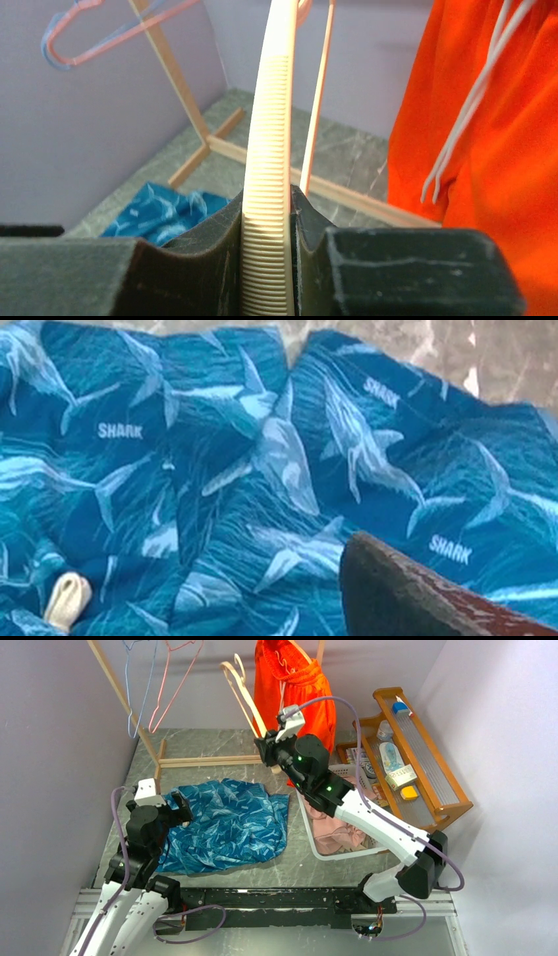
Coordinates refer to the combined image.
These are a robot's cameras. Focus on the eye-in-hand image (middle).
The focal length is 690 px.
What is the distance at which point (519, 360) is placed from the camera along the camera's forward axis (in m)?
0.507

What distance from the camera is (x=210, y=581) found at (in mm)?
348

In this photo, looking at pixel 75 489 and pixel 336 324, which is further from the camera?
pixel 336 324

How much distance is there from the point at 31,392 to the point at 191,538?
127 millimetres

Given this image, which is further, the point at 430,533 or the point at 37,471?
the point at 430,533

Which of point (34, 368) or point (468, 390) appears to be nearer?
point (34, 368)

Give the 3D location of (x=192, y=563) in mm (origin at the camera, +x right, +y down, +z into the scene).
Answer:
(-45, 44, 352)

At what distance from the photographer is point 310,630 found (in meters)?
0.369

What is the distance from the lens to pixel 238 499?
0.371 meters

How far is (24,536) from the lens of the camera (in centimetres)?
34.4

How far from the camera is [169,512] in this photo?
37.5 cm

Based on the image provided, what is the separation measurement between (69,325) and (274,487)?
15.2 cm

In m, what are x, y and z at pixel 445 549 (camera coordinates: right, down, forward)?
(0.094, 0.041, 0.416)

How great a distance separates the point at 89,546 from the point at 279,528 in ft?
0.335

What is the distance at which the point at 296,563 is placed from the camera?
367 millimetres

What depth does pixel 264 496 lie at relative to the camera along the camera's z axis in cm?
37.8

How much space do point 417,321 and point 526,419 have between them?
4.07 inches

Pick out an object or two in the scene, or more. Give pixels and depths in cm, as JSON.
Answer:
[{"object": "blue shorts", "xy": [210, 474], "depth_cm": 39.1}]
